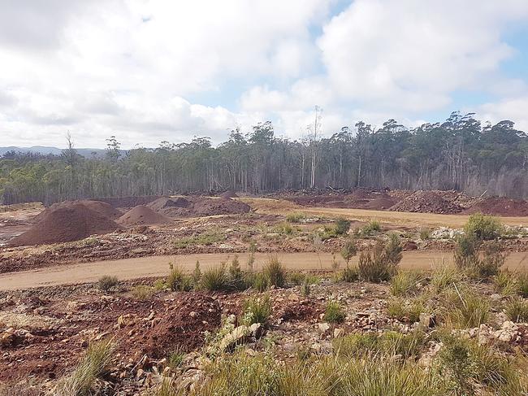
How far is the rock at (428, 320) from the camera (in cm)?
586.3
